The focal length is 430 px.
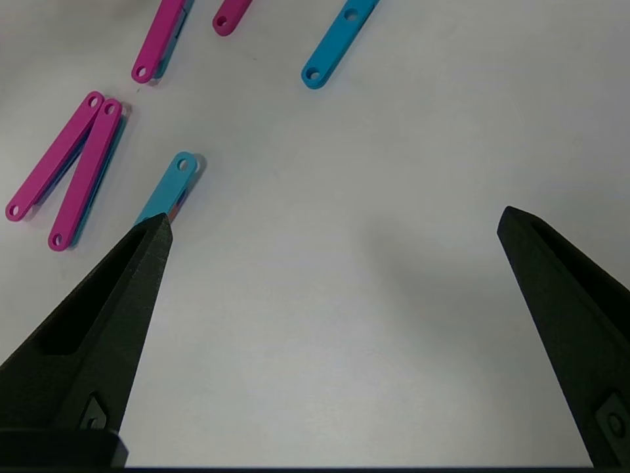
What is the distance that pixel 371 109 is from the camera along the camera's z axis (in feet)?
0.96

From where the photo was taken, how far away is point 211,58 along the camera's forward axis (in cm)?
33.8

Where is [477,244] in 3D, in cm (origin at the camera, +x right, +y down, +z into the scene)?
(9.6, 0.5, 25.7)

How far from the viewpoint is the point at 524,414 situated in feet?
0.76

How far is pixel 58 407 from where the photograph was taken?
0.07m

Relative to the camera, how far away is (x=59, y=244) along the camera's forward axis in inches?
12.88

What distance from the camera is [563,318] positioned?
9.4 centimetres

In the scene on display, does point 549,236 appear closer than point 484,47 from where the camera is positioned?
Yes

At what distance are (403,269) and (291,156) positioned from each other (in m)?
0.11

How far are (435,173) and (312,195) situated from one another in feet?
0.27

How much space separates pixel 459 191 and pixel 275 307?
13.8cm

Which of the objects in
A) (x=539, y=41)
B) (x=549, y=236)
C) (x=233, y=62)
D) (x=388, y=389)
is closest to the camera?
(x=549, y=236)

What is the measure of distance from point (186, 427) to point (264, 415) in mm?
56

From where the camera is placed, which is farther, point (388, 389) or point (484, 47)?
point (484, 47)

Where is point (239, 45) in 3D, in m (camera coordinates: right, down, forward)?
(-0.060, -0.149, 0.333)

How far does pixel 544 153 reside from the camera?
0.26m

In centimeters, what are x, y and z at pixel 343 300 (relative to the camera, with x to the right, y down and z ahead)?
(1.8, 4.0, 27.0)

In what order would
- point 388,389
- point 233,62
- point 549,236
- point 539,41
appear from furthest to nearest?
point 233,62 > point 539,41 > point 388,389 > point 549,236

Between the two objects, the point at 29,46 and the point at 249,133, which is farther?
the point at 29,46

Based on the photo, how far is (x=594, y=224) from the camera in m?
0.24

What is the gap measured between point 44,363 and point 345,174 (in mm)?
234

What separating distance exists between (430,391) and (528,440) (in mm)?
55

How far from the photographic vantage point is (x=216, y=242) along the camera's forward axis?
0.30 metres
